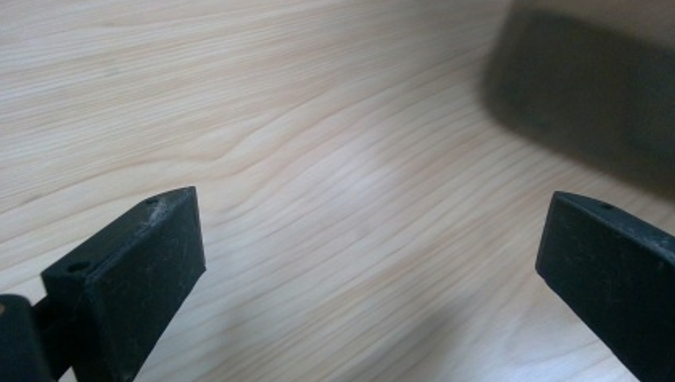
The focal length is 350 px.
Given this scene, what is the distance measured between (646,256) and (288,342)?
0.09 meters

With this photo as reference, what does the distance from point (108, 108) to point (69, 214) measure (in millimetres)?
53

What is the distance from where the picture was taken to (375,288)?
4.74 inches

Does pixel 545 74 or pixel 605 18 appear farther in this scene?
pixel 605 18

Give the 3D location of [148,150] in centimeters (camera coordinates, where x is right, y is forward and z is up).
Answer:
(-7.8, 14.4, 1.7)

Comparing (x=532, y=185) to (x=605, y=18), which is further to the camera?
(x=605, y=18)

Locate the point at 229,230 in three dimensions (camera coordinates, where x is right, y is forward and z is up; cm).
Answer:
(-4.0, 12.8, -1.5)

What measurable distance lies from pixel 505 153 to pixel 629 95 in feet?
0.30

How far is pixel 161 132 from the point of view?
0.15m

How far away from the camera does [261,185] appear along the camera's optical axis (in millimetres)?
139

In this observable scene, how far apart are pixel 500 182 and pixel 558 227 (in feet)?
0.23

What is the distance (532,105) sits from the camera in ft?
0.57

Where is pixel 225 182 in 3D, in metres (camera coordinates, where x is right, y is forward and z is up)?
(-0.044, 0.138, 0.003)

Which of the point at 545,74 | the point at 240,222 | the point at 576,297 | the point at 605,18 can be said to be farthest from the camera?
the point at 605,18

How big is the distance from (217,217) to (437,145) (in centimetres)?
9.8

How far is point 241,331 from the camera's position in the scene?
0.11m

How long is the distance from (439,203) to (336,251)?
0.152 feet

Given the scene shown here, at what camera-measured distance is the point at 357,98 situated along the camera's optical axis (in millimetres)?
168

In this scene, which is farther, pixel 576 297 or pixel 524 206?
pixel 524 206

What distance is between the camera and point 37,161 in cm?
13.7

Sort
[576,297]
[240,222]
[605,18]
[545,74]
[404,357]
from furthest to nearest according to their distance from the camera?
[605,18] → [545,74] → [240,222] → [404,357] → [576,297]

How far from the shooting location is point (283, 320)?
11.3 cm

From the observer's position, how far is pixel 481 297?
12.1cm
